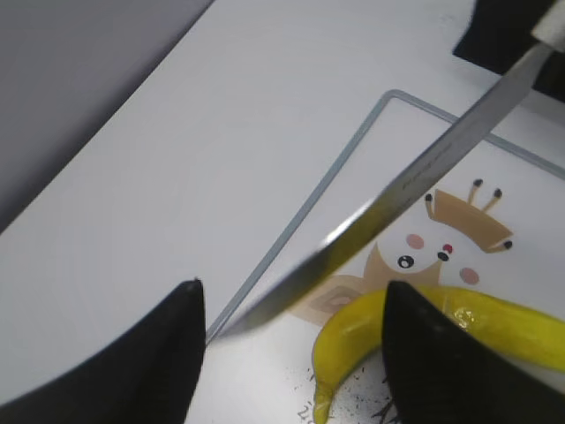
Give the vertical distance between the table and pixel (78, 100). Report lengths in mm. 30
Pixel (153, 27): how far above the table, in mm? 25
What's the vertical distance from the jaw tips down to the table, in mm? 212
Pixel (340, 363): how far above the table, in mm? 27
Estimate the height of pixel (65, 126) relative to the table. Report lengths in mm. 20
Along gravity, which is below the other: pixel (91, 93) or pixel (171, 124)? pixel (171, 124)
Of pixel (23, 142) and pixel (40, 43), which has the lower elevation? pixel (23, 142)
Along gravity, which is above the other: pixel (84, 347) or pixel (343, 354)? pixel (343, 354)
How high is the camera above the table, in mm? 334
